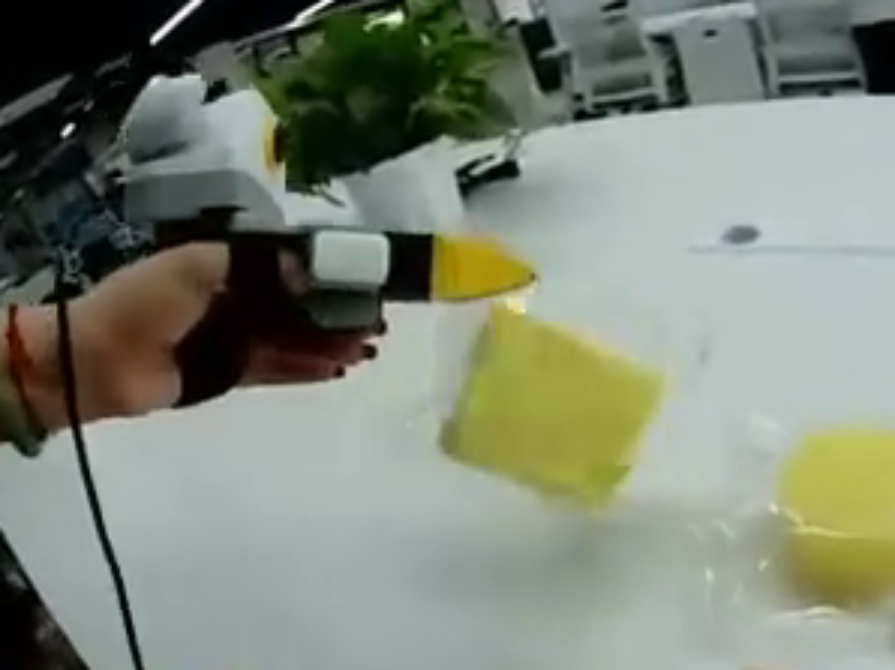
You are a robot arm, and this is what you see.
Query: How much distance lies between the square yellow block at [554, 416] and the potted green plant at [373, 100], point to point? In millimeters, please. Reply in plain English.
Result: Roughly 534 millimetres.
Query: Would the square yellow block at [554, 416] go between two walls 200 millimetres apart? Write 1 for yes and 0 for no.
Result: 1
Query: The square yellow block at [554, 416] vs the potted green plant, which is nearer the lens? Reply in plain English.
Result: The square yellow block, it seems.
